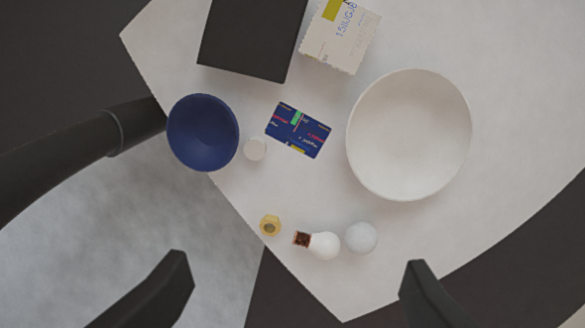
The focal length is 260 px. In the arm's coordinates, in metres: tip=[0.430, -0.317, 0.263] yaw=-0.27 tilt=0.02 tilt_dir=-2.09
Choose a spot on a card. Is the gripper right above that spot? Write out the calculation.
Card: at (297, 130)
Going straight down, the gripper lands at: (309, 127)
Offset right in the picture ≈ -0.015 m
Offset up in the picture ≈ -0.005 m
Picture right, in the arm's axes = (cos(yaw), sin(yaw)) = (cos(-0.27), sin(-0.27)) = (0.964, -0.267)
Picture up, in the arm's axes = (-sin(yaw), cos(yaw)) = (0.267, 0.964)
Move = offset right * picture right + offset up * picture up = -0.015 * (0.964, -0.267) + (-0.005) * (0.267, 0.964) = (-0.016, -0.001) m
New position = tip + move = (0.430, -0.317) + (-0.016, -0.001) = (0.414, -0.318) m
Length of the move = sqrt((-0.016)^2 + (-0.001)^2) = 0.016 m
Lined up (within 0.02 m)? 0.016 < 0.02, so yes
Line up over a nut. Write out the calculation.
Nut: at (269, 229)
Going straight down, the gripper lands at: (309, 127)
Offset right in the picture ≈ -0.063 m
Offset up in the picture ≈ -0.175 m
Picture right, in the arm's axes = (cos(yaw), sin(yaw)) = (cos(-0.27), sin(-0.27)) = (0.964, -0.267)
Picture up, in the arm's axes = (-sin(yaw), cos(yaw)) = (0.267, 0.964)
Move = offset right * picture right + offset up * picture up = -0.063 * (0.964, -0.267) + (-0.175) * (0.267, 0.964) = (-0.107, -0.152) m
New position = tip + move = (0.430, -0.317) + (-0.107, -0.152) = (0.323, -0.469) m
Length of the move = sqrt((-0.107)^2 + (-0.152)^2) = 0.186 m
Lined up already (within 0.02 m)? 0.186 >= 0.02, so no
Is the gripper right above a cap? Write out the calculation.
Cap: at (255, 148)
Going straight down, the gripper lands at: (309, 127)
Offset right in the picture ≈ -0.076 m
Offset up in the picture ≈ -0.028 m
Picture right, in the arm's axes = (cos(yaw), sin(yaw)) = (cos(-0.27), sin(-0.27)) = (0.964, -0.267)
Picture up, in the arm's axes = (-sin(yaw), cos(yaw)) = (0.267, 0.964)
Move = offset right * picture right + offset up * picture up = -0.076 * (0.964, -0.267) + (-0.028) * (0.267, 0.964) = (-0.081, -0.007) m
New position = tip + move = (0.430, -0.317) + (-0.081, -0.007) = (0.349, -0.324) m
Length of the move = sqrt((-0.081)^2 + (-0.007)^2) = 0.081 m
Lined up (within 0.02 m)? 0.081 >= 0.02, so no
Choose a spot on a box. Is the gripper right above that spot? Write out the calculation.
Box: at (339, 33)
Going straight down, the gripper lands at: (309, 127)
Offset right in the picture ≈ 0.035 m
Offset up in the picture ≈ 0.129 m
Picture right, in the arm's axes = (cos(yaw), sin(yaw)) = (cos(-0.27), sin(-0.27)) = (0.964, -0.267)
Picture up, in the arm's axes = (-sin(yaw), cos(yaw)) = (0.267, 0.964)
Move = offset right * picture right + offset up * picture up = 0.035 * (0.964, -0.267) + 0.129 * (0.267, 0.964) = (0.068, 0.115) m
New position = tip + move = (0.430, -0.317) + (0.068, 0.115) = (0.498, -0.202) m
Length of the move = sqrt(0.068^2 + 0.115^2) = 0.134 m
Lined up (within 0.02 m)? 0.134 >= 0.02, so no
